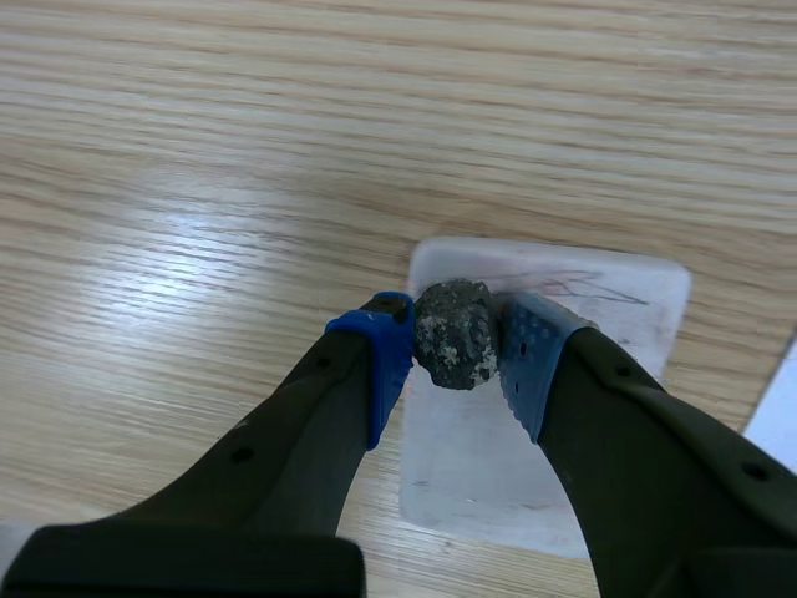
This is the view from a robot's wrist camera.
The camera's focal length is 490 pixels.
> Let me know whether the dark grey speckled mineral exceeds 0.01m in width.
Yes.
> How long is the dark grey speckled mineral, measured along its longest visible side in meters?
Approx. 0.031m.
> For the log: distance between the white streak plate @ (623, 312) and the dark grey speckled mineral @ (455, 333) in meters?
Approx. 0.041m.
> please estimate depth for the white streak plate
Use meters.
Approx. 0.118m.
